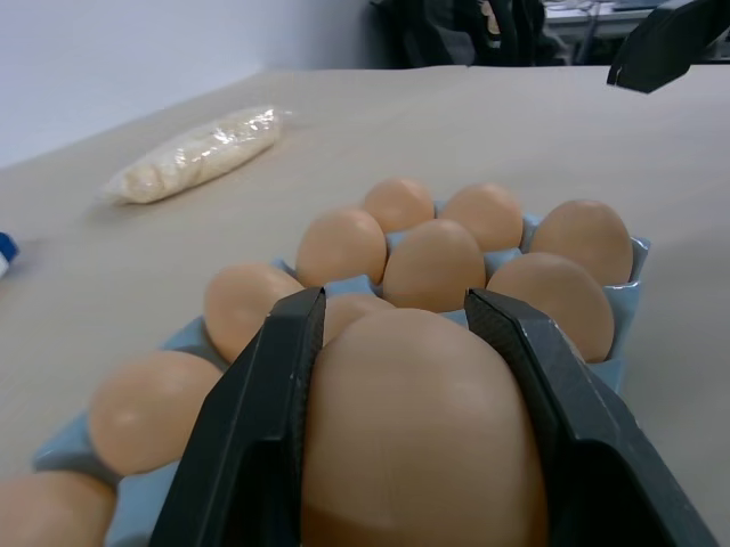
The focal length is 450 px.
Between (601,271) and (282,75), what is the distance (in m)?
0.806

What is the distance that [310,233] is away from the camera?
211mm

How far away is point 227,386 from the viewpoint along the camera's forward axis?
0.218 feet

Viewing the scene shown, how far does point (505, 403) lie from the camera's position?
6.8cm

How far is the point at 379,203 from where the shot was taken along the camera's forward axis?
227 mm

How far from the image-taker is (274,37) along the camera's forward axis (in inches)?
32.96

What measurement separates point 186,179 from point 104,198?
0.079 m

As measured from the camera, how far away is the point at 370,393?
0.069m

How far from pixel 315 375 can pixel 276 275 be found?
10.2 cm

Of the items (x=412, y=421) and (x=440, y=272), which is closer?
(x=412, y=421)

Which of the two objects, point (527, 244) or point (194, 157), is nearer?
point (527, 244)

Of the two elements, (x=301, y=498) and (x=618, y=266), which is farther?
(x=618, y=266)

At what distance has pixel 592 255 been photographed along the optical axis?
182mm

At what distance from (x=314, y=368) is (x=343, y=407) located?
1.2 centimetres

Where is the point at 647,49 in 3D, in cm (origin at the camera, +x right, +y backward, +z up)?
(10.2, -16.0, 8.2)

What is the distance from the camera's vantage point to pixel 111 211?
391 mm

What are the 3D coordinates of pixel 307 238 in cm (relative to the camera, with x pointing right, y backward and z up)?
(-2.7, -21.1, 1.7)
